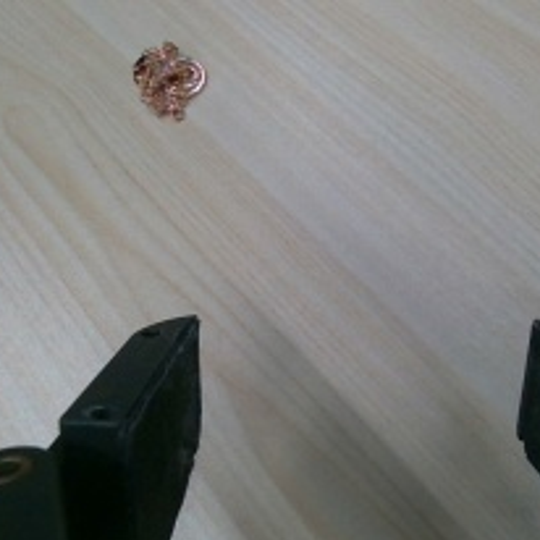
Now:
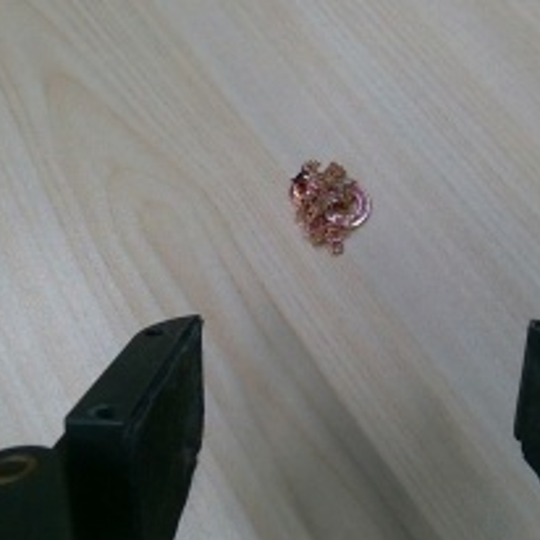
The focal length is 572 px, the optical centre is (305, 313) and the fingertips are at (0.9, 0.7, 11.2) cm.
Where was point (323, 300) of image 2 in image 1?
[177, 168]
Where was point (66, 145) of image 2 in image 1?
out of view
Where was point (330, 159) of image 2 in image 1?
[168, 44]
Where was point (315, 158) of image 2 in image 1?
[154, 45]
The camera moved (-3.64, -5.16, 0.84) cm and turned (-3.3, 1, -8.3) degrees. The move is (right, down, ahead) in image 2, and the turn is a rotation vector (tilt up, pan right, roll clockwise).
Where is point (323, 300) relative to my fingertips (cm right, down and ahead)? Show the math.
In image 1: (177, 168)
Lens distortion: small
With the camera's turn undone = (177, 168) rotated by (3.3, -1, 8.3) degrees = (189, 114)
Parallax in y = 114 − 300 = -186 px
Pixels from centre = 114 − 313 = -199 px
Depth = (focal length × move down − pixels from centre × move ahead) ÷ parallax = (572 × (-5.16) − (-199) × 0.84) ÷ (-186) = (-2951.52 − (-167.16)) ÷ (-186) = -2784.36 ÷ (-186) = 15.0 cm
Right of the camera = (x − centre x) × depth ÷ focal length = (323 − 305) × 15.0 ÷ 572 = 0.5 cm
Down from the camera = (y − centre y) × depth ÷ focal length = (300 − 313) × 15.0 ÷ 572 = -0.3 cm
Offset = (right, down, depth) − fingertips = (0.5, -0.3, 15.0) − (0.9, 0.7, 11.2) = (-0.4, -1.0, 3.8) cm
Is that point where the fingertips would close? no
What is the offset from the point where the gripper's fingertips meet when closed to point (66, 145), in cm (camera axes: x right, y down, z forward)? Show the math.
In image 1: out of view, so can't triangulate
Depth ≈ 15.4 cm
Right of the camera = (x − centre x) × depth ÷ focal length = (66 − 305) × 15.4 ÷ 572 = -6.4 cm
Down from the camera = (y − centre y) × depth ÷ focal length = (145 − 313) × 15.4 ÷ 572 = -4.5 cm
Offset = (right, down, depth) − fingertips = (-6.4, -4.5, 15.4) − (0.9, 0.7, 11.2) = (-7.3, -5.2, 4.2) cm
Is that point where the fingertips would close? no
